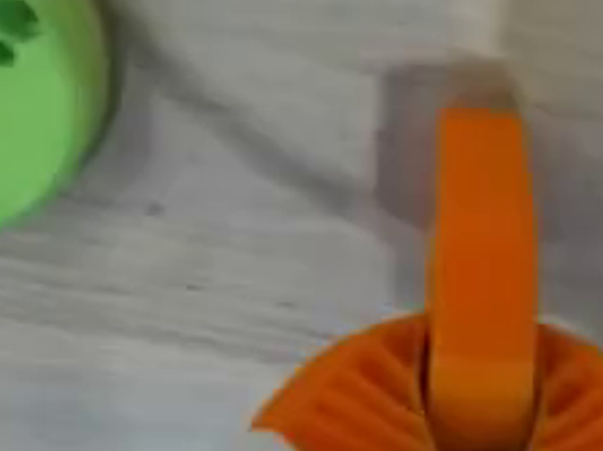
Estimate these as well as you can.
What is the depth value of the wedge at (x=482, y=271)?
About 18.5 centimetres.
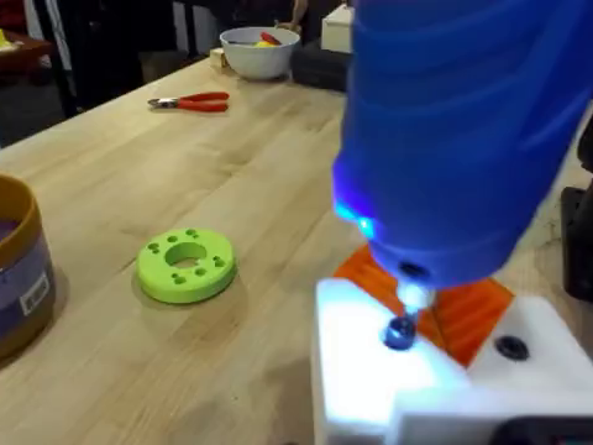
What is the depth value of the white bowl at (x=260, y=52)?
About 81.2 centimetres.
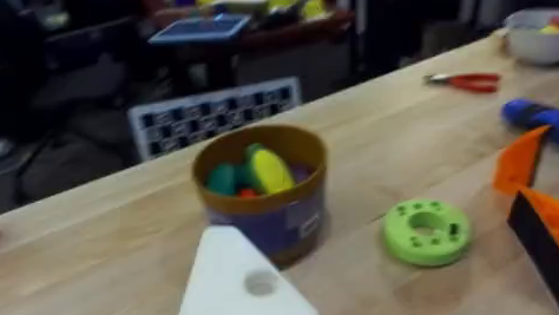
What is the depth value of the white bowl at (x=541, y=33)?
About 74.4 centimetres.
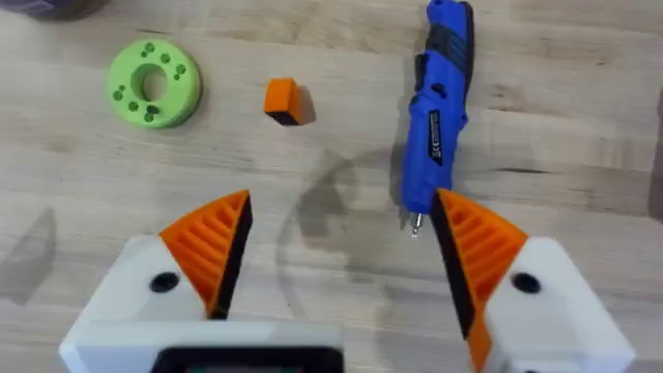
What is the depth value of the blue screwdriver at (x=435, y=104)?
About 34.8 centimetres.
